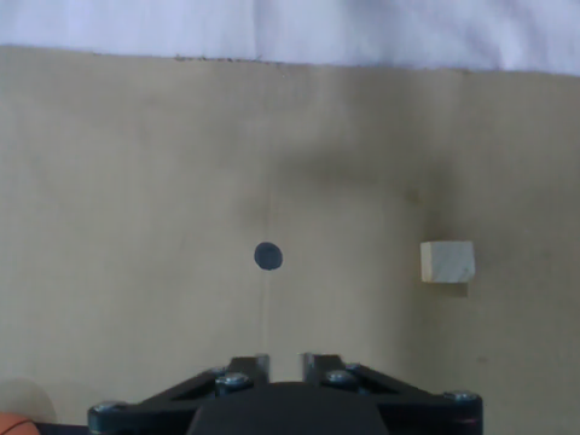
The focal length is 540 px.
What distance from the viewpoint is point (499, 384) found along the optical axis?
41.6 cm

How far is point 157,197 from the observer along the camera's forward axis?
0.43m

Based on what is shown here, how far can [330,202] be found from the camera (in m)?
0.43

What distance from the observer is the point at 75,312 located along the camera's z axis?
42.4cm

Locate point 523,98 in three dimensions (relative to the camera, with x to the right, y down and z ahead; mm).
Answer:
(188, -96, 437)

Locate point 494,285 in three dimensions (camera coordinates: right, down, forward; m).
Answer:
(0.159, 0.053, 0.422)

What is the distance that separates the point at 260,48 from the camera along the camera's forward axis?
445mm

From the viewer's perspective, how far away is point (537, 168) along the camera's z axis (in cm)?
43.1

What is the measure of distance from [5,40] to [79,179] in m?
0.13

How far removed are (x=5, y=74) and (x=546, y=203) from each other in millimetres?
443

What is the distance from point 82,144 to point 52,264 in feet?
0.32

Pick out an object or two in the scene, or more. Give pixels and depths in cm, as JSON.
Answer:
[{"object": "tiny tan cube", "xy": [446, 261], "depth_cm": 39.4}]

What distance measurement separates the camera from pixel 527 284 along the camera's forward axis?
42.2cm

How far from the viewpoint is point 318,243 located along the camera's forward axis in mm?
427

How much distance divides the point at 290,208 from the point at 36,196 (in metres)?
0.20
